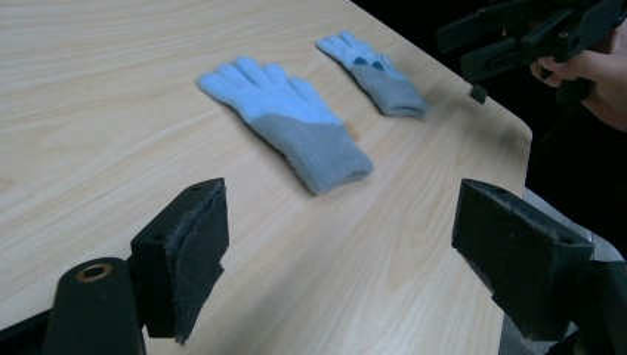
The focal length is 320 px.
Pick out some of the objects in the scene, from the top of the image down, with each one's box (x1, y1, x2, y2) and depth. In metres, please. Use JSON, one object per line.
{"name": "blue and gray glove", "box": [316, 31, 429, 118], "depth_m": 0.312}
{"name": "blue and gray glove", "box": [197, 58, 373, 194], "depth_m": 0.226}

